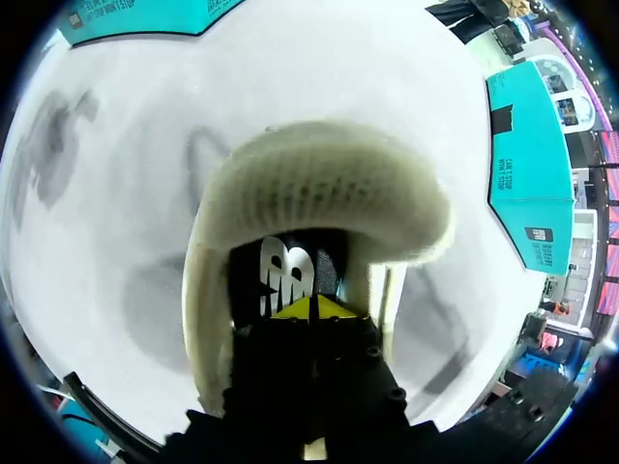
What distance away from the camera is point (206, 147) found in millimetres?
122

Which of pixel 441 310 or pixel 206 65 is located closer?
pixel 206 65

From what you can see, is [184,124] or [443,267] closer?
[184,124]

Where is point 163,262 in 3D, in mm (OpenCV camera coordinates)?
(-107, 28, 116)

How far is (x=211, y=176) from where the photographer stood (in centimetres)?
12.3

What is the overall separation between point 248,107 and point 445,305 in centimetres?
27.8

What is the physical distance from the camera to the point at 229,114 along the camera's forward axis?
0.408 feet

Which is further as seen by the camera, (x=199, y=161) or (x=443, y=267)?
(x=443, y=267)

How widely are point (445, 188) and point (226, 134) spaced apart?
206 millimetres

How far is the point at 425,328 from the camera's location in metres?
0.18

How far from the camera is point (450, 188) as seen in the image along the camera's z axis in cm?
18.2

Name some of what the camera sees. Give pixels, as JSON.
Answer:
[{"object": "dark insole", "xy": [291, 272]}, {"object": "shoe", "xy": [319, 185]}]

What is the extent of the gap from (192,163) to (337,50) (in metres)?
0.16

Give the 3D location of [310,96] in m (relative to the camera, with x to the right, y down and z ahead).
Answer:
(-0.002, -0.099, 0.139)

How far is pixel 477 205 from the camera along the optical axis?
7.88 inches

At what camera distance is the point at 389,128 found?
159 millimetres

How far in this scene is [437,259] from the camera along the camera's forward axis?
0.18 m

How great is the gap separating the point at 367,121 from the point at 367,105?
16 millimetres
